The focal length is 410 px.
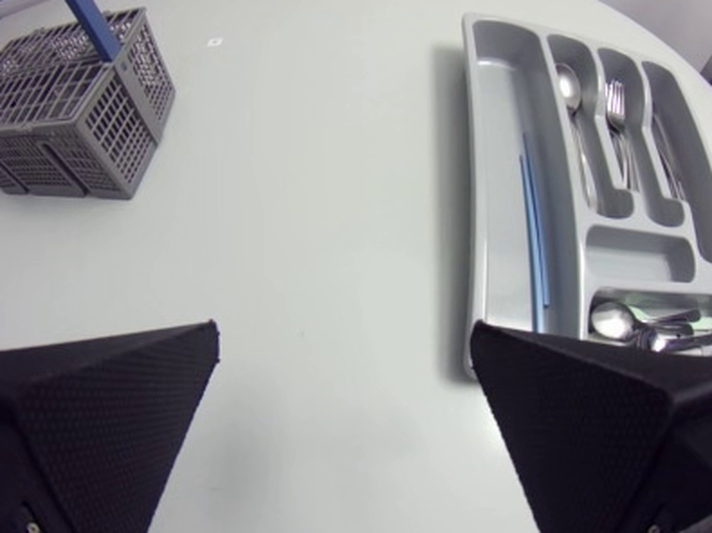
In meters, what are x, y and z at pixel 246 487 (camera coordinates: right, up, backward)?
(-0.077, -0.160, -0.257)

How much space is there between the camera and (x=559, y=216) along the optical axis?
1.017 feet

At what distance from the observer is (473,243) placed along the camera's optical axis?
0.927 feet

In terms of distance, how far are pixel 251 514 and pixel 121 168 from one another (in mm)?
303

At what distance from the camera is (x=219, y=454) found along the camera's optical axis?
0.265 m

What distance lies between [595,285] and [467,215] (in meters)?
0.123

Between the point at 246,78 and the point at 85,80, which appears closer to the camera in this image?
the point at 85,80

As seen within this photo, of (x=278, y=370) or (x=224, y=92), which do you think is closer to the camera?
(x=278, y=370)

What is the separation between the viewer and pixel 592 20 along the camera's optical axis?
1.515 ft

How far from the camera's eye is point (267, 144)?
0.365 meters

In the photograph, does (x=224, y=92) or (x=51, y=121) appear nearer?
(x=51, y=121)

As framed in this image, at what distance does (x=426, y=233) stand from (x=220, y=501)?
10.40 inches

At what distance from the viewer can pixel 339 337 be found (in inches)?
11.78

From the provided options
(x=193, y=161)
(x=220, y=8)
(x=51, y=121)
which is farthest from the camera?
(x=220, y=8)

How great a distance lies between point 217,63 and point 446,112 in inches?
10.48

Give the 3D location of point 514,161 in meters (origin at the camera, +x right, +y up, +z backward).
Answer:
(0.150, 0.097, -0.357)

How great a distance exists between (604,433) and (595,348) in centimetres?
1.8

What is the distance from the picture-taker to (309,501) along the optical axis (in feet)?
0.834

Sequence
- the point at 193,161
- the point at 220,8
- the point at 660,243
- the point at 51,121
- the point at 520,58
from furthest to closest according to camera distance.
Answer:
the point at 220,8 → the point at 520,58 → the point at 193,161 → the point at 660,243 → the point at 51,121

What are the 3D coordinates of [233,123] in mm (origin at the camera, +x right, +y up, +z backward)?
(-122, 141, -377)

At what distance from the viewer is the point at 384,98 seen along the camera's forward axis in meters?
0.387

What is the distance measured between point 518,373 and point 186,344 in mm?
73

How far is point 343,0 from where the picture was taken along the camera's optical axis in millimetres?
458
